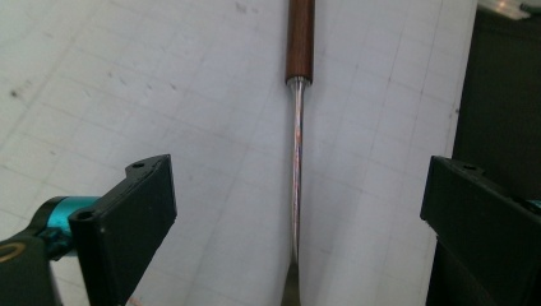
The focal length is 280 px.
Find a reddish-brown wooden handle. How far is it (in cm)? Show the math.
Location: (299, 61)
Opposite edges: (288, 40), (313, 41)
Span in pixels = √((313 − 288)² + (41 − 40)²) = 25 px
Physical span ≈ 1.6 cm
Distance from the camera = focal length × physical span ÷ span in pixels = 280 × 1.6 ÷ 25 = 17.9 cm
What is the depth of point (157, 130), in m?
0.163
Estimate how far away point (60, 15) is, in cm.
17.5
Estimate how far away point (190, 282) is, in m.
0.144
